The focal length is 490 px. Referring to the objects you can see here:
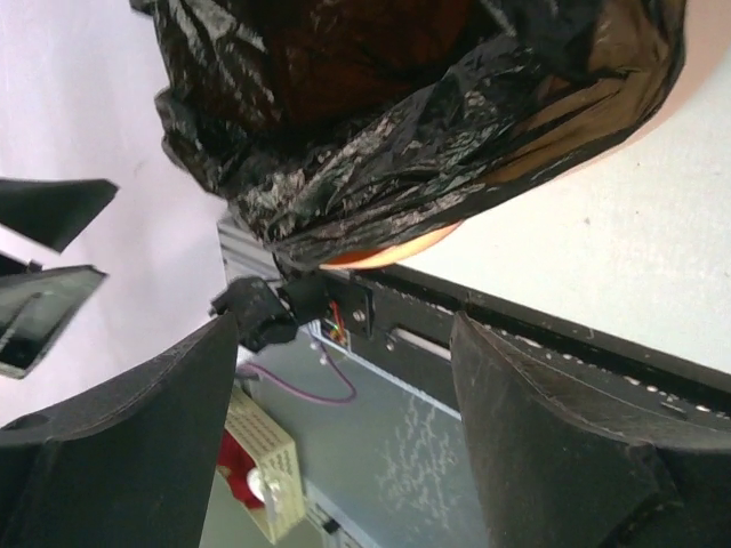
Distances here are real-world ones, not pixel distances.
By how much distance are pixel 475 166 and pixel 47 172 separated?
734mm

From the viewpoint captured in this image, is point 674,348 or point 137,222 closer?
point 674,348

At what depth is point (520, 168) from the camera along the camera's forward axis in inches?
5.61

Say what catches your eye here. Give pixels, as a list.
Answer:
- bag [408,103]

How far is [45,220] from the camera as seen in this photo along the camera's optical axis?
34.5cm

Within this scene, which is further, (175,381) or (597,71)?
(597,71)

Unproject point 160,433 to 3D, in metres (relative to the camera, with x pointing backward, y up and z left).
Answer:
(-0.086, -0.028, 0.036)

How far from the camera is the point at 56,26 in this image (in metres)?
0.646

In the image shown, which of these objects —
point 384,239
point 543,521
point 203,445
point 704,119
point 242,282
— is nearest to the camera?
point 543,521

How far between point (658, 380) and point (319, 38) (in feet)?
1.121

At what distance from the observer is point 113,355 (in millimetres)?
822

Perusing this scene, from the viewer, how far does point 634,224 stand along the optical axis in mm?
356

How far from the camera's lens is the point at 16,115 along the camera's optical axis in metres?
0.642

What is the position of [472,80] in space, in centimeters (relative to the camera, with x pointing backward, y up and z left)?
(-12.8, 5.0, -2.8)

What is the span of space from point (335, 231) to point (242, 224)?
0.080 meters

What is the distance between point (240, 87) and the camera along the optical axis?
0.887 feet

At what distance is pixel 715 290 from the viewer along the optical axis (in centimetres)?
33.1

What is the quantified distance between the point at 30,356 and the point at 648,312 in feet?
1.371
